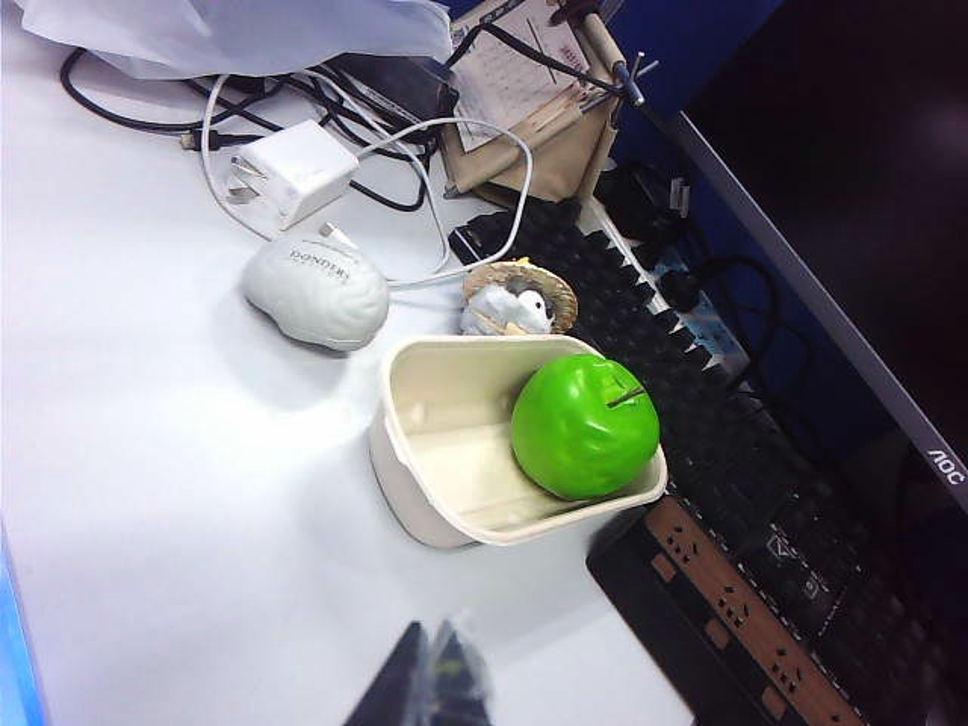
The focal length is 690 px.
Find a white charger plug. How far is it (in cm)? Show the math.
Position in the image: (297, 167)
Endpoints: (270, 137), (326, 204)
Size in the image = sqrt((326 - 270)^2 + (204 - 137)^2) = 87 px
Real size: about 5.0 cm
Depth = focal length * real size / size in the image = 690 * 5.0 / 87 = 39.7 cm
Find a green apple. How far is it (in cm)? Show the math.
Position in the image: (583, 419)
Endpoints: (532, 376), (633, 478)
Size in the image = sqrt((633 - 532)^2 + (478 - 376)^2) = 144 px
Real size: about 7.9 cm
Depth = focal length * real size / size in the image = 690 * 7.9 / 144 = 37.9 cm
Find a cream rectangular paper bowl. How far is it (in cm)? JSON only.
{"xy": [456, 484], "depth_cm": 36.9}
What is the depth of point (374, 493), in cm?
33.8
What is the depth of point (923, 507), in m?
0.51
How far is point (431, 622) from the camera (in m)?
0.31
